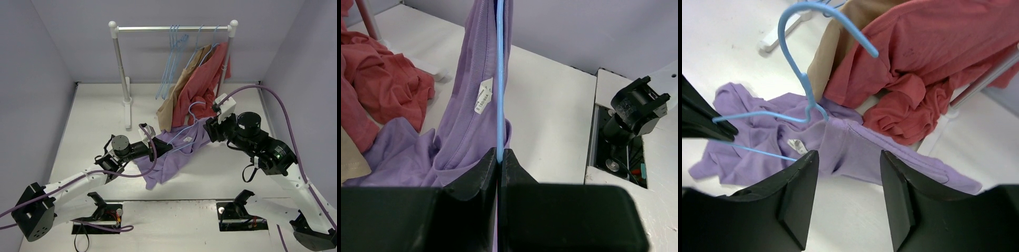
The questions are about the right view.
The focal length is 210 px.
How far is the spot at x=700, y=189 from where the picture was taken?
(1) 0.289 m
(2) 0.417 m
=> 2
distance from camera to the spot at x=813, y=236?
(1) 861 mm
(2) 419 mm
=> 2
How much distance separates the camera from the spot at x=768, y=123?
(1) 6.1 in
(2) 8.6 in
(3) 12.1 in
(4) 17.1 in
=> 4
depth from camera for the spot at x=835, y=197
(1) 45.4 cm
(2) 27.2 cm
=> 1
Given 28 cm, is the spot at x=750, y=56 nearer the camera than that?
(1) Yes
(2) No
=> 2
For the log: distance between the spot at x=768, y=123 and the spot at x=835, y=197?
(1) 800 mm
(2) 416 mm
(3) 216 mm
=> 3
